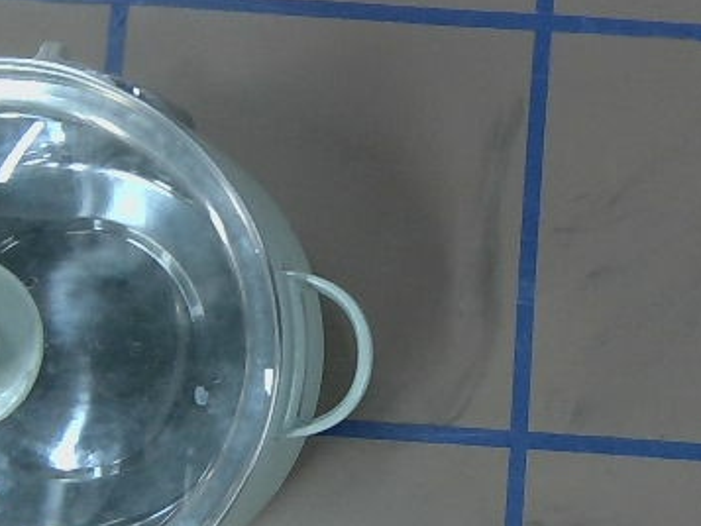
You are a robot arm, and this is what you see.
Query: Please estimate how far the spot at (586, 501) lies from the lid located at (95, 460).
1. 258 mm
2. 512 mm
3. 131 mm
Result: 1
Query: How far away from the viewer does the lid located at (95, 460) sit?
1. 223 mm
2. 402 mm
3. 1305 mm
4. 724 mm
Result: 2
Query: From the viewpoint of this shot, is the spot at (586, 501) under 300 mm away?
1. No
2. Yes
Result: 1
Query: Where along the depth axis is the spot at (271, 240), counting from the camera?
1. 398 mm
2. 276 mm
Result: 1
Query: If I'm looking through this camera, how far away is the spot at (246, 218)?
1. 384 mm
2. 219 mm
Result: 1
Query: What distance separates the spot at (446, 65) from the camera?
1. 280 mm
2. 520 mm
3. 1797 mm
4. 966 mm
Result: 2
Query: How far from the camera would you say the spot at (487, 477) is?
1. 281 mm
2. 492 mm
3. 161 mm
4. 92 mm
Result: 2
